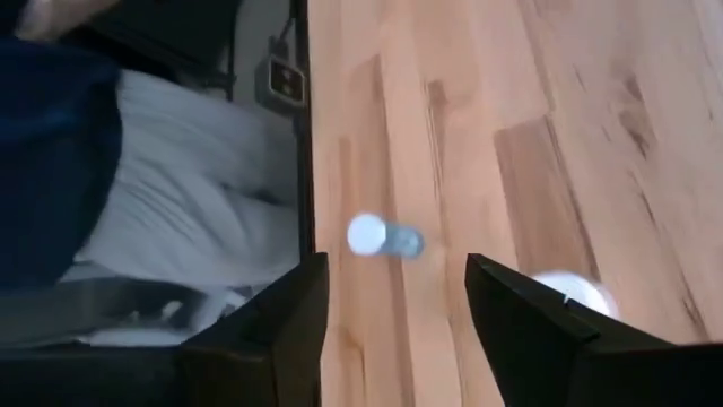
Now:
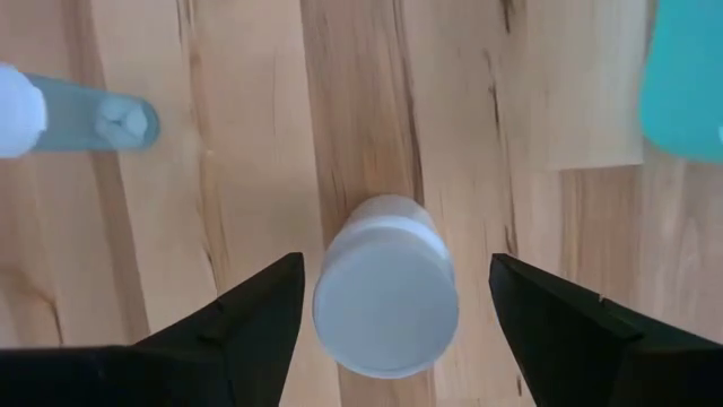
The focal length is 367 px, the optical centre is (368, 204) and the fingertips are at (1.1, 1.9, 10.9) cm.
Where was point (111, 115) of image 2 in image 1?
[402, 237]
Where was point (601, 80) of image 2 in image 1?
out of view
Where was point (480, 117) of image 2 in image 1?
[635, 213]
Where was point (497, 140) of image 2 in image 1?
[654, 227]
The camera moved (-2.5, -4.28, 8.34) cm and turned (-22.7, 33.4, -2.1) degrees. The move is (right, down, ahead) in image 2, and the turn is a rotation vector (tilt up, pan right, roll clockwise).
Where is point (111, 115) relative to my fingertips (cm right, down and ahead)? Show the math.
Match in image 1: (402, 237)
Lens distortion: small
Without the rotation = (402, 237) rotated by (22.7, -33.4, 2.1) degrees = (166, 74)
Shift in x = 166 − 111 = 55 px
Pixels from centre = 166 − 368 = -202 px
Depth = (focal length × move right − pixels from centre × move ahead) ÷ shift = (367 × (-2.5) − (-202) × 8.34) ÷ 55 = (-917.5 − (-1684.68)) ÷ 55 = 767.18 ÷ 55 = 13.9 cm
Right of the camera ≈ -9.9 cm
Down from the camera ≈ -3.4 cm
From the fingertips = (right, down, depth) − fingertips = (-9.9, -3.4, 13.9) − (1.1, 1.9, 10.9) = (-11.0, -5.3, 3.0) cm
Between the fingers? no
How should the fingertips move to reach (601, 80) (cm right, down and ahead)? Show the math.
Match in image 1: out of view, so can't triangulate
Depth by eye ≈ 12.7 cm
Right of the camera = (x − centre x) × depth ÷ focal length = (601 − 368) × 12.7 ÷ 367 = 8.1 cm
Down from the camera = (y − centre y) × depth ÷ focal length = (80 − 204) × 12.7 ÷ 367 = -4.3 cm
From the fingertips = (right, down, depth) − fingertips = (8.1, -4.3, 12.7) − (1.1, 1.9, 10.9) = (7.0, -6.2, 1.8) cm
Between the fingers? no
